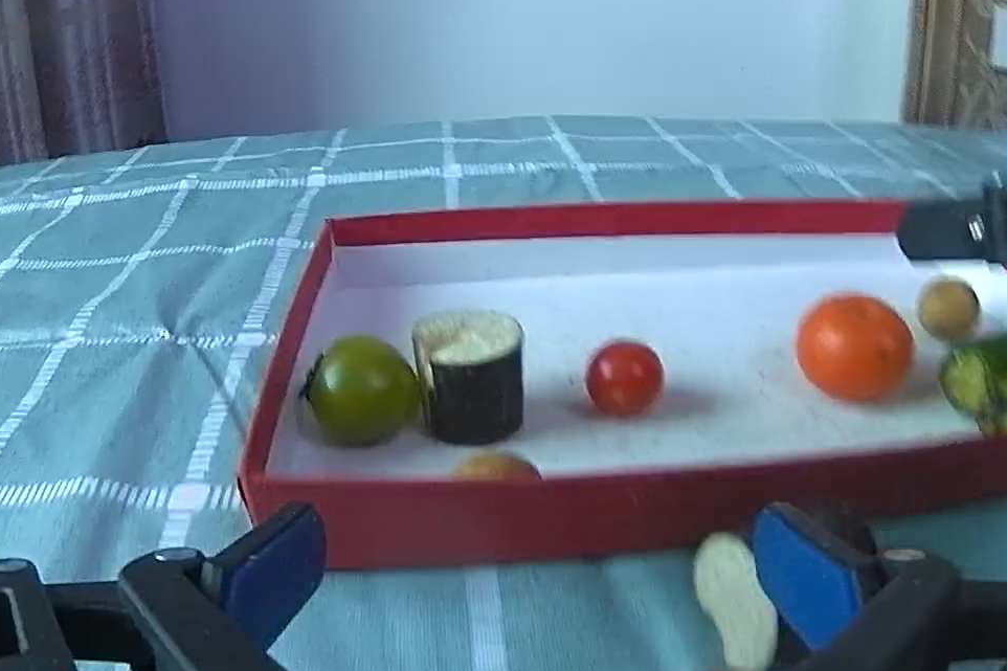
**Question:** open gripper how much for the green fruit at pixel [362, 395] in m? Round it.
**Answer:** The green fruit at pixel [362, 395] has a width of 0.04 metres.

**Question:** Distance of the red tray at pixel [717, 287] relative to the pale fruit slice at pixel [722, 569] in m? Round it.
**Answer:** The real-world distance between the pale fruit slice at pixel [722, 569] and the red tray at pixel [717, 287] is approximately 0.20 metres.

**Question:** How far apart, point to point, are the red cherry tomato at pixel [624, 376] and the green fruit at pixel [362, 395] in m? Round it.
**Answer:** The distance separating the red cherry tomato at pixel [624, 376] and the green fruit at pixel [362, 395] is roughly 0.09 metres.

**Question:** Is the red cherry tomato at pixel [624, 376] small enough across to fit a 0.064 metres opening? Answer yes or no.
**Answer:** yes

